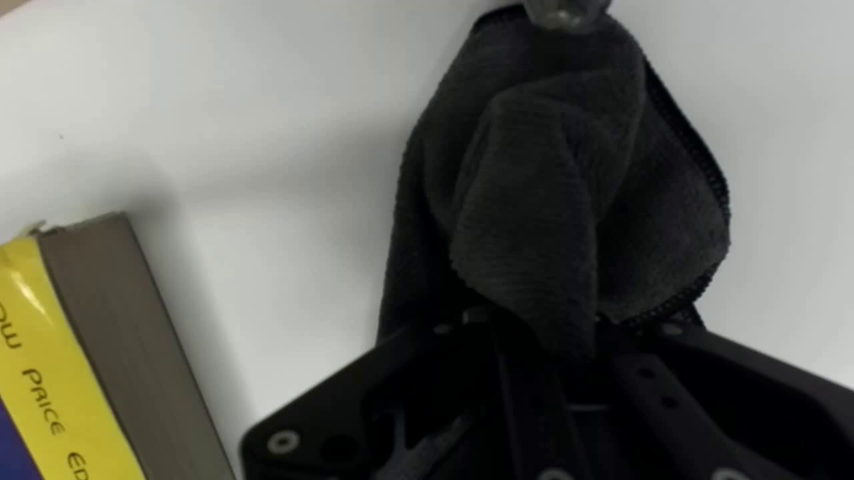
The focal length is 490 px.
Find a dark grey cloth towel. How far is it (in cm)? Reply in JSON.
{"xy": [562, 211], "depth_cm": 11.4}
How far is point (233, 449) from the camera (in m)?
0.177
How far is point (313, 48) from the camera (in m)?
0.160
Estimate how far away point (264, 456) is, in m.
0.081
